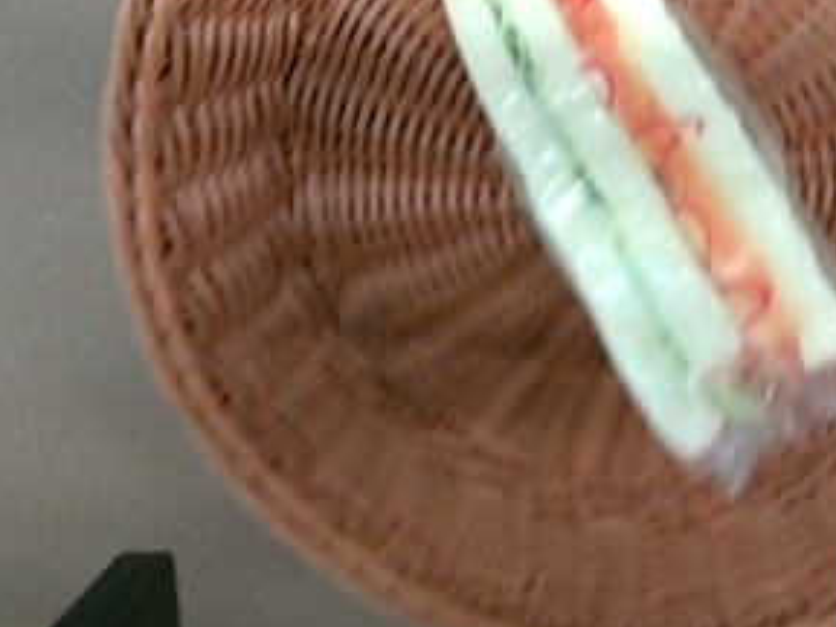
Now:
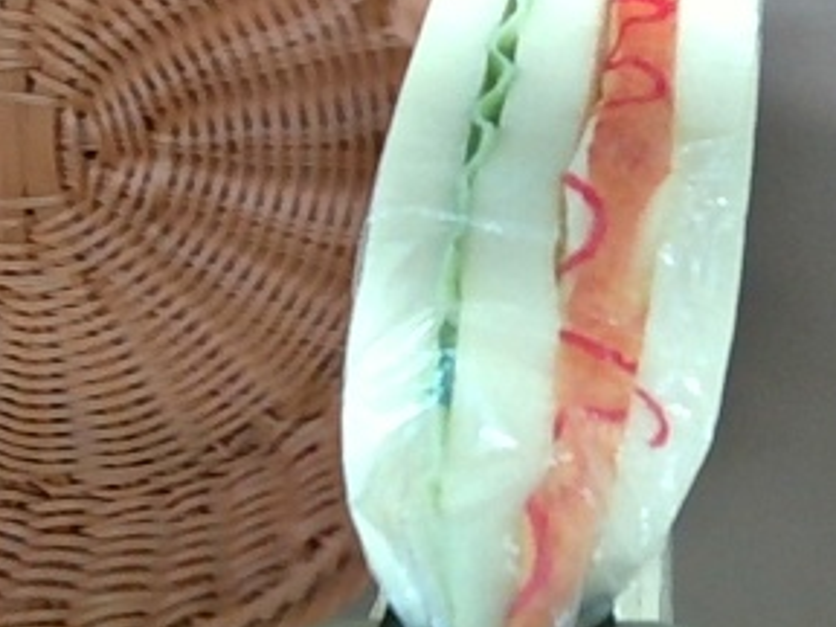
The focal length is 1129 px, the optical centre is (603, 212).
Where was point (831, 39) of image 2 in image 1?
out of view
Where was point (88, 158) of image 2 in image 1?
hidden
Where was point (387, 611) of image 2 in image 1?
on the gripper
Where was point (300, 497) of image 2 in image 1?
out of view
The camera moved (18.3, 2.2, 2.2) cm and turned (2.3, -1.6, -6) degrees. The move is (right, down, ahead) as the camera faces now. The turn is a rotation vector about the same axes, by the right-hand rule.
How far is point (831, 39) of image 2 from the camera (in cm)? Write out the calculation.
Same point in image 1: out of view, so can't triangulate
Depth by eye ≈ 30.4 cm
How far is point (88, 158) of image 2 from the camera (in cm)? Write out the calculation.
Same point in image 1: hidden, so can't triangulate
Depth by eye ≈ 31.2 cm
